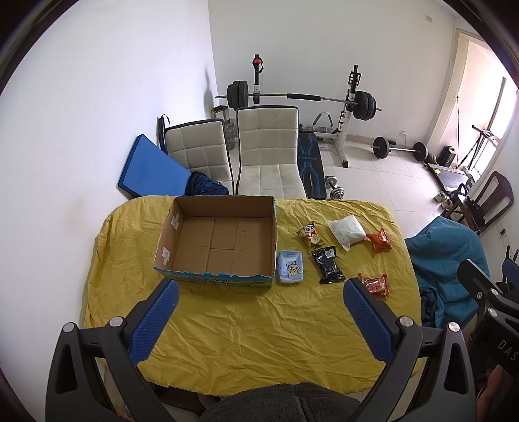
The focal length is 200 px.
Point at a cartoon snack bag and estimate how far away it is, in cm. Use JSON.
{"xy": [310, 234], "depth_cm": 61.8}
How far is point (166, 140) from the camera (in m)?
1.012
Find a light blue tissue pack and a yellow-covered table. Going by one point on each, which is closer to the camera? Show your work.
Light blue tissue pack: at (291, 268), depth ≈ 57.3 cm
Yellow-covered table: at (253, 331), depth ≈ 47.9 cm
Comparison: 47.9 < 57.3
Closer: yellow-covered table
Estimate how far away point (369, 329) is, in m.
0.079
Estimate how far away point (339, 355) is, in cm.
43.1
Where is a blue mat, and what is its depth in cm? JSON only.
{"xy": [152, 166], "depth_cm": 86.3}
